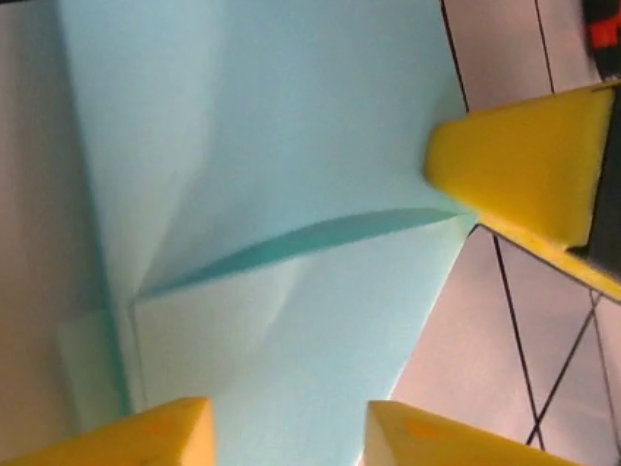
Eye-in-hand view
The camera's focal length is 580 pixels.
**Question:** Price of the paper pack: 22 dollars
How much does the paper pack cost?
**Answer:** The paper pack costs 22 dollars.

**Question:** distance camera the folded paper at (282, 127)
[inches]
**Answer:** 5.4

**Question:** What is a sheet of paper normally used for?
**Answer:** It is normally used for writing, drawing or printing on.

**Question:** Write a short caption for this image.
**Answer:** Pale blue folded sheet beside a yellow object

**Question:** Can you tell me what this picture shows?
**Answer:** A light blue folded sheet, likely paper, lies on a pale surface with dark lines, with a yellow block-like object at the right and my yellow gripper fingers along the bottom edge.

